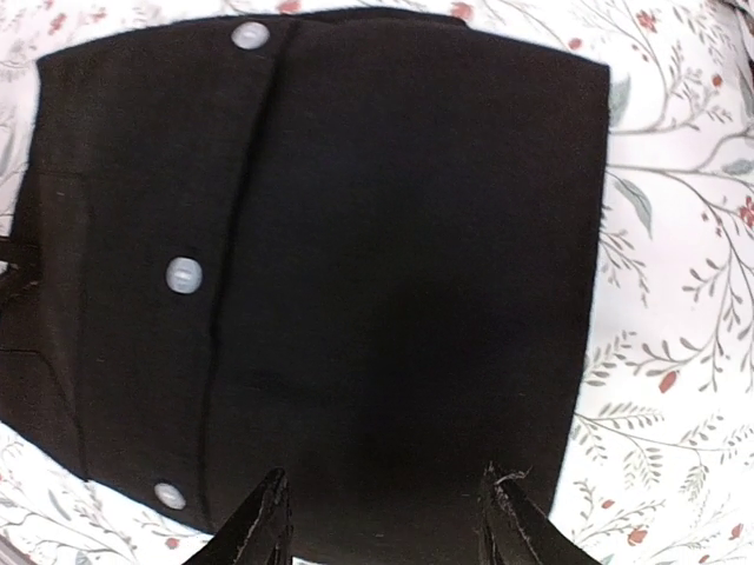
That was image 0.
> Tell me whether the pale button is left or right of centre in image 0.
left
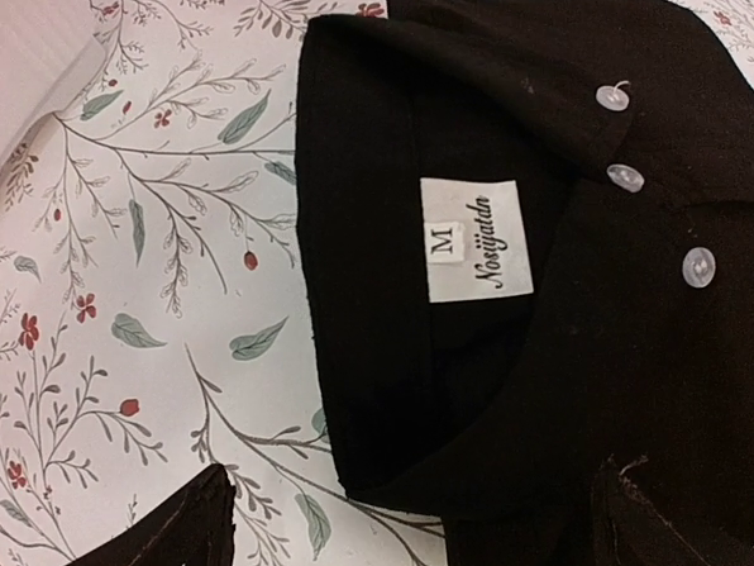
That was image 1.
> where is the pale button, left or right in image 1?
right
